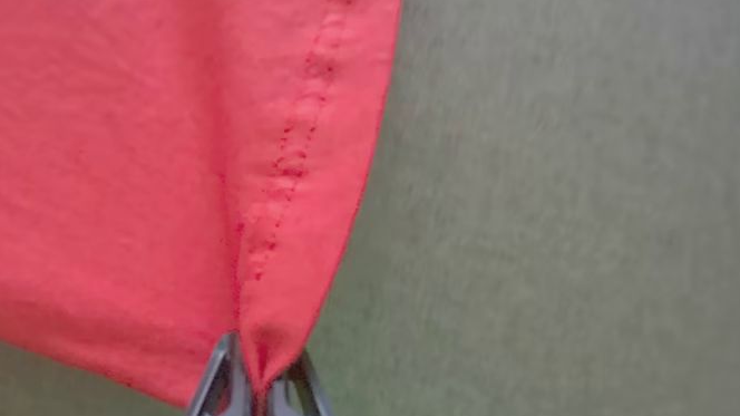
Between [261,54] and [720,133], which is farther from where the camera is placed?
[720,133]

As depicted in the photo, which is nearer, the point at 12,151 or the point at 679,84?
the point at 12,151

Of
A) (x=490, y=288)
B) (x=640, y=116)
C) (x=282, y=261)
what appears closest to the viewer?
(x=282, y=261)

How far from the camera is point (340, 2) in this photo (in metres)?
0.158

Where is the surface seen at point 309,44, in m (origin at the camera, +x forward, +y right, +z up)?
(0.152, -0.016, 0.042)

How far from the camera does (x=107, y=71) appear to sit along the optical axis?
14.2 cm

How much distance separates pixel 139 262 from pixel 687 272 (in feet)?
0.558

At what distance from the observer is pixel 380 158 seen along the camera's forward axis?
0.573 feet

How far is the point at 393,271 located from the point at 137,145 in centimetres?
8.0

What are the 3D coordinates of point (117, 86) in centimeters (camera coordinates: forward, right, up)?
(14.1, -6.6, 3.3)

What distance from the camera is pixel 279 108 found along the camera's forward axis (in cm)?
14.3

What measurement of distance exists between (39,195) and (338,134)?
0.078 m

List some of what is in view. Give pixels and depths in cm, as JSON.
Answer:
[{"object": "garment", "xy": [159, 109], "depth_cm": 14.2}]

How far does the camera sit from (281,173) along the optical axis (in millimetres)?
138

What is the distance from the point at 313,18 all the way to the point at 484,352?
104 millimetres

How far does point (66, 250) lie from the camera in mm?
125

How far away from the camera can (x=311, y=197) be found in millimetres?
137

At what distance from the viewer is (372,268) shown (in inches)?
6.40
